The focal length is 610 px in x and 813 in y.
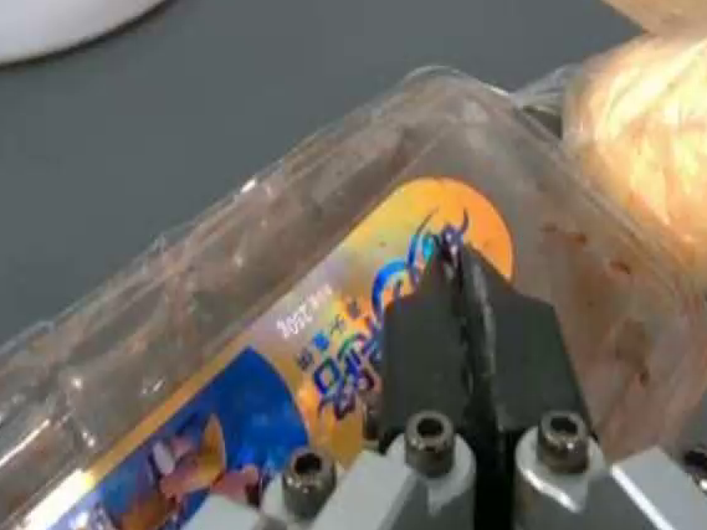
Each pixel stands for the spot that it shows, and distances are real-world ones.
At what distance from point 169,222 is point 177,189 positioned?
0.040 ft

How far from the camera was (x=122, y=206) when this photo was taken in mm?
205

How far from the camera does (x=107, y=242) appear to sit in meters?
0.20

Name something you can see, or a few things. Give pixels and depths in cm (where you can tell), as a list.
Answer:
- knotted yellowish bag [697,161]: 17.6 cm
- clear clamshell tray [216,360]

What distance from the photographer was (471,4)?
0.939 ft

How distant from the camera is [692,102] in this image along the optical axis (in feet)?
0.58

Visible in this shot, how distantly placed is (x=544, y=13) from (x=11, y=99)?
228 mm

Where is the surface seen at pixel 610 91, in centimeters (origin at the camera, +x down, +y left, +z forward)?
(-4.3, -8.5, 19.3)

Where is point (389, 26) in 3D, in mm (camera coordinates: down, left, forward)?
(-81, -17, 272)

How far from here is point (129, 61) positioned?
248 millimetres

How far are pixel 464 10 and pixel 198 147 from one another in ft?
0.45

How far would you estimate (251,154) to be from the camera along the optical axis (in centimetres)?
22.1

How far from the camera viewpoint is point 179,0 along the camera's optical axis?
27.3 centimetres

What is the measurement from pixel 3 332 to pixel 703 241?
0.21m

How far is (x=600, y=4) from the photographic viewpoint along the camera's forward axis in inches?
11.66
